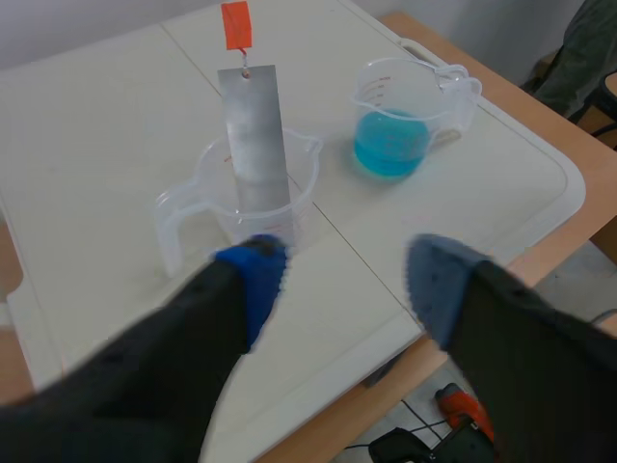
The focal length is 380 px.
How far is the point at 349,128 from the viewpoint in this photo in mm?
433

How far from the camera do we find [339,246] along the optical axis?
0.351 metres

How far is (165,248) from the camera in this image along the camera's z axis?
0.985 feet

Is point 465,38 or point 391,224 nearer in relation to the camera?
point 391,224

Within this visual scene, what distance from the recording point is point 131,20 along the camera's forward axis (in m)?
0.637

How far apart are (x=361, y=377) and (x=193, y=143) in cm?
29.6

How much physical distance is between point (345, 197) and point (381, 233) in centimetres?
5.3

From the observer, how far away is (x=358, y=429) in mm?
468

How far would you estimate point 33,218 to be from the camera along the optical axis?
13.99 inches

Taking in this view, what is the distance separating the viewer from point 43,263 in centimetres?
33.0

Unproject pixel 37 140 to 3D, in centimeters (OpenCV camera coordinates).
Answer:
(-30.0, -10.8, 40.9)

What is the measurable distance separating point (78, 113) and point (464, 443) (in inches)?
23.32

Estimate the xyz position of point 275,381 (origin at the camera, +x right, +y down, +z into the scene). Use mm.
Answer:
(-28, 109, 288)

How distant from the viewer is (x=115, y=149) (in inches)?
15.99

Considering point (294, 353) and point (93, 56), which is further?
point (93, 56)

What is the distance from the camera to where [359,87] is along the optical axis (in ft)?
1.198

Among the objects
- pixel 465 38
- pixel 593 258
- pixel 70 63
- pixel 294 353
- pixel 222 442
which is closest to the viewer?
pixel 222 442

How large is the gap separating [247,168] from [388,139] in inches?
5.71

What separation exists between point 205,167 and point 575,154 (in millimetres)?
727

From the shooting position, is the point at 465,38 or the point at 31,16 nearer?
the point at 31,16

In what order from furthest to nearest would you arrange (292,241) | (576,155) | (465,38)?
(465,38) → (576,155) → (292,241)

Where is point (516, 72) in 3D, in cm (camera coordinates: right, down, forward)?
(89.9, -73.3, 165.1)

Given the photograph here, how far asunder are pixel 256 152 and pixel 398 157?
16.0 cm
